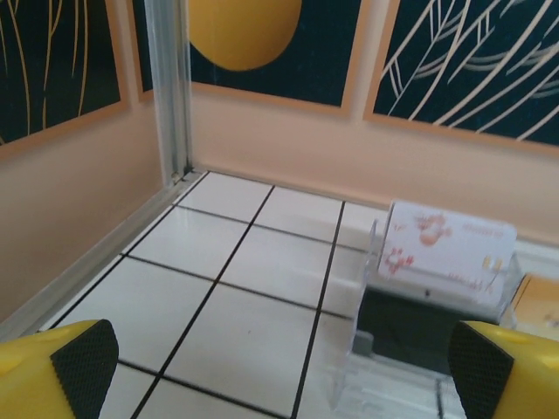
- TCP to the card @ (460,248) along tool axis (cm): 14.1
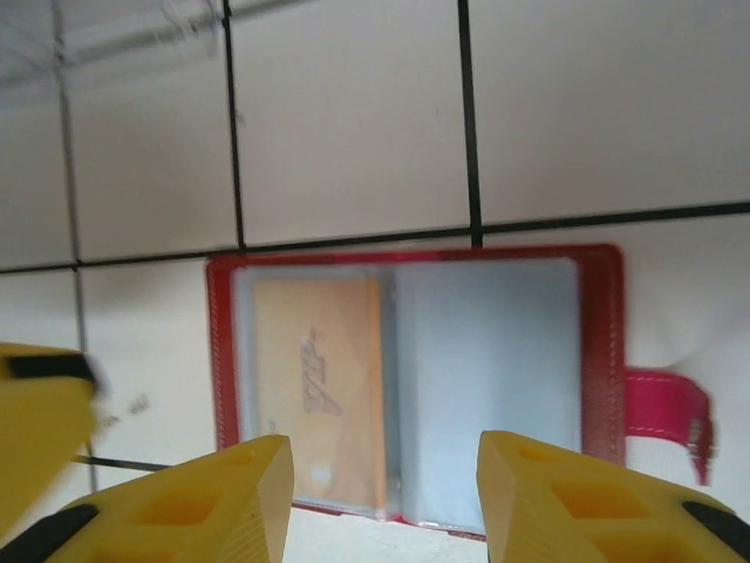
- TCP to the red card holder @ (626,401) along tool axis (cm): 4.7
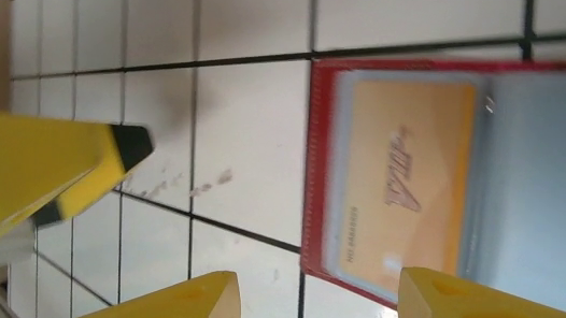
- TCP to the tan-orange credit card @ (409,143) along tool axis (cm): 8.1
